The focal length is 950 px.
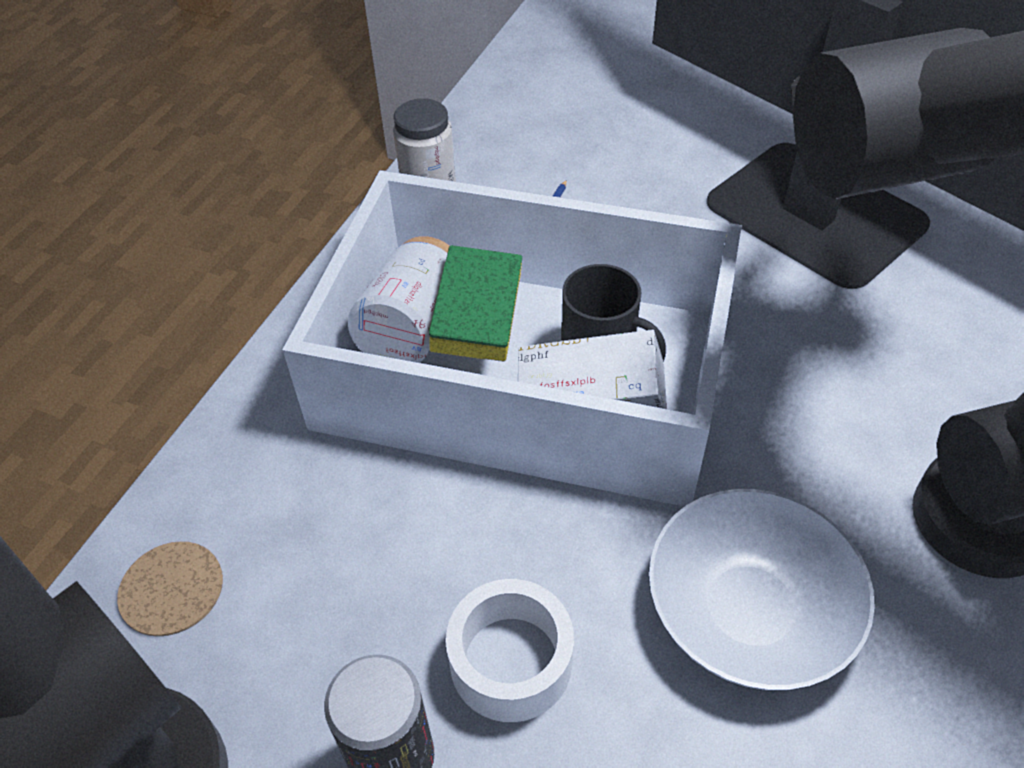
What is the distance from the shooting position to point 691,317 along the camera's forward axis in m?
1.027

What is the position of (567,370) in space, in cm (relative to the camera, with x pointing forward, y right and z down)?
(86.8, 5.1, -1.2)

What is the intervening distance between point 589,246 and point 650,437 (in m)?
0.268

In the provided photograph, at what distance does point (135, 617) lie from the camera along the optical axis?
2.681ft

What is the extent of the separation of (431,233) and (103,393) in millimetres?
1285

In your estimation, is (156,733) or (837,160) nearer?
(837,160)

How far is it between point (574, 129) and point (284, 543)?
67.7 centimetres

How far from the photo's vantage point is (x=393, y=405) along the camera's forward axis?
2.872 ft

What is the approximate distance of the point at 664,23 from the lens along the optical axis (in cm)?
113.7

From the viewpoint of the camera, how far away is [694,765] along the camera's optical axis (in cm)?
73.3

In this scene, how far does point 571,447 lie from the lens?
85.5 cm

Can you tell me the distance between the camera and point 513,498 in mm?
890

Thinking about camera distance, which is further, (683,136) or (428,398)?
(683,136)

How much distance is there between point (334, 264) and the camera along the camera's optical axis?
92.2 cm

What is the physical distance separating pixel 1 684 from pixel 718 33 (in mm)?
947

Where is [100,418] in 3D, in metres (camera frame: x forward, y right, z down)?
(2.000, -0.863, 0.072)

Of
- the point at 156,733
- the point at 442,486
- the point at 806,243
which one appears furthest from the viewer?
the point at 806,243
